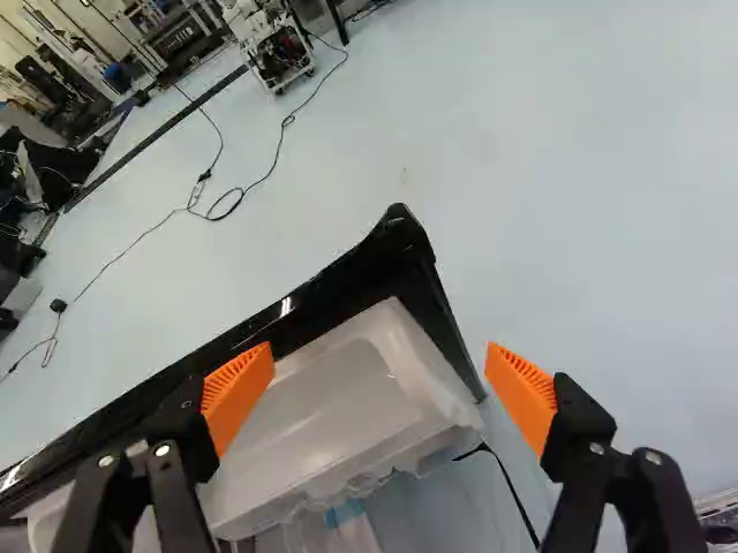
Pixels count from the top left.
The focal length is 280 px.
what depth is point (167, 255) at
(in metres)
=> About 1.95 meters.
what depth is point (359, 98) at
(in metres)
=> About 1.95 meters.
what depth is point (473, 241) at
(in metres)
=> About 1.11 meters.
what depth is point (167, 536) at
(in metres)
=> About 0.08 meters.
